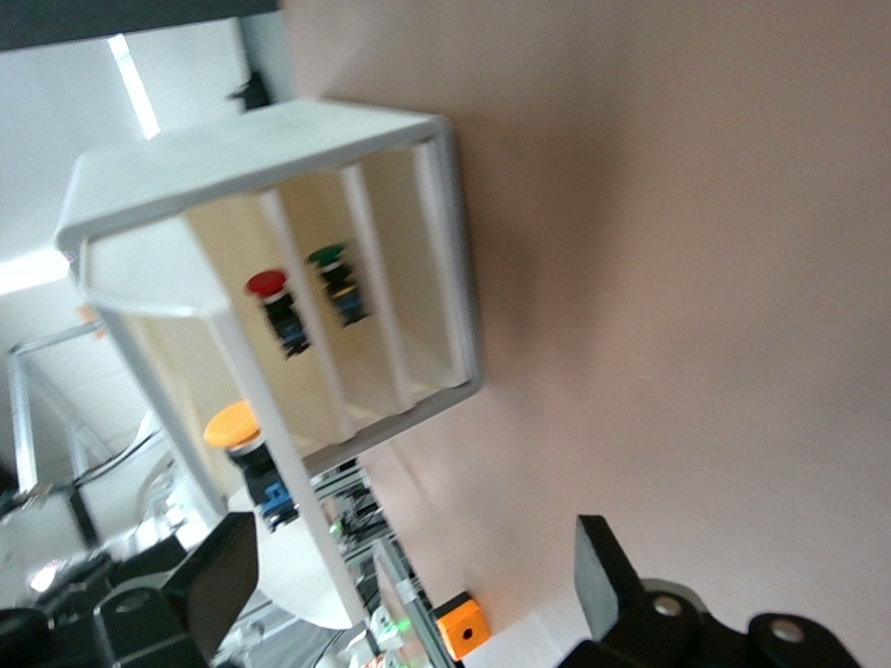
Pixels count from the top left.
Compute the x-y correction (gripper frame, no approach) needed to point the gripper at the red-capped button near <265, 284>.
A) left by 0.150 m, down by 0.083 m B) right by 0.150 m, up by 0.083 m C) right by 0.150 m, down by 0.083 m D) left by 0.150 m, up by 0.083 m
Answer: D
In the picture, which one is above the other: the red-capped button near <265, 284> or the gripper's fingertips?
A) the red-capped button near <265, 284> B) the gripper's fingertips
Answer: A
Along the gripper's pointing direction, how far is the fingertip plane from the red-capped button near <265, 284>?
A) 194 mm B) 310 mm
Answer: B
